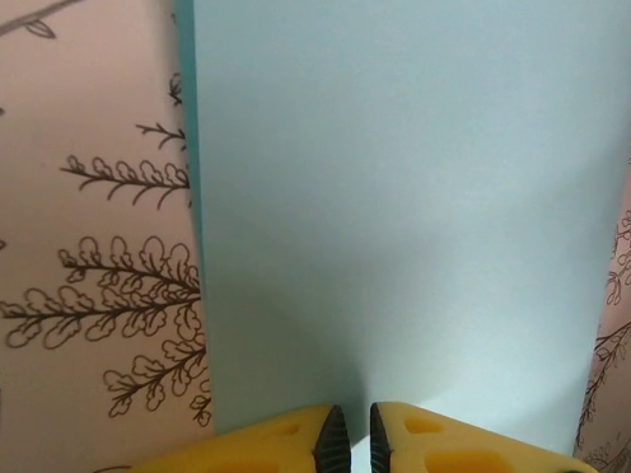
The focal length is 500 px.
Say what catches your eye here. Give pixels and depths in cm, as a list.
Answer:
- thin light turquoise paper sheet (403,190): 9.3 cm

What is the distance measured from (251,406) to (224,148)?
4.2 centimetres

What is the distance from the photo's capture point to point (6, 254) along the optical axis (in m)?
0.061

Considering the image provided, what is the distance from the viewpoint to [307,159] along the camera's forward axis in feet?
0.266

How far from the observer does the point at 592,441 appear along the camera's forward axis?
149mm

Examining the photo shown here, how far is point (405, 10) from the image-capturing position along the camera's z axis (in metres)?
0.086

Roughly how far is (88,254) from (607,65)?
0.124 meters

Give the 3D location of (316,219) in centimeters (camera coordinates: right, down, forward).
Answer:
(0.0, -0.3, 8.4)

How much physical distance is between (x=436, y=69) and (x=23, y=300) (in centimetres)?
7.7

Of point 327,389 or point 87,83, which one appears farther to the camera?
point 327,389

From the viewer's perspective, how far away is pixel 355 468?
0.324 feet

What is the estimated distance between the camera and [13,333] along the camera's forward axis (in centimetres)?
6.3

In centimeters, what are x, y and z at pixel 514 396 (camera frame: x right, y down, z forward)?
(5.1, 4.1, 12.4)

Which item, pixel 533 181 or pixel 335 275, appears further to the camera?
pixel 533 181

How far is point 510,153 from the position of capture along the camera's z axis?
107mm

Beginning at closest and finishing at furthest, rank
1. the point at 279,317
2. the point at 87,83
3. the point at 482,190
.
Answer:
1. the point at 87,83
2. the point at 279,317
3. the point at 482,190

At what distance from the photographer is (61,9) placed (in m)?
0.060

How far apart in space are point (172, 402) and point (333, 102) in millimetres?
54
